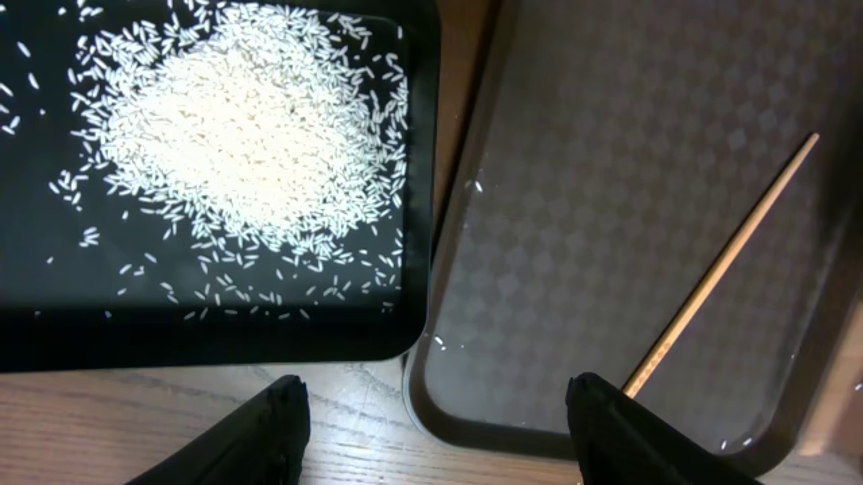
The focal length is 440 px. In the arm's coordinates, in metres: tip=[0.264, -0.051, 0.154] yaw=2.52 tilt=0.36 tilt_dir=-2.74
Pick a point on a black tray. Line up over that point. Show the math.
Black tray: at (58, 334)
Where the gripper would land: (378, 259)
Offset right in the picture ~ -0.166 m
Offset up in the picture ~ -0.035 m
Picture right, in the arm's axes = (cos(yaw), sin(yaw)) = (cos(2.52), sin(2.52)) = (-0.813, 0.582)
Picture up, in the arm's axes = (-sin(yaw), cos(yaw)) = (-0.582, -0.813)
Move = offset right * picture right + offset up * picture up = -0.166 * (-0.813, 0.582) + (-0.035) * (-0.582, -0.813) = (0.155, -0.068) m
New position = tip + move = (0.264, -0.051) + (0.155, -0.068) = (0.419, -0.119) m
Length of the move = sqrt(0.155**2 + (-0.068)**2) = 0.169 m
Lined up before moving (within 0.02 m)? 0.169 >= 0.02, so no
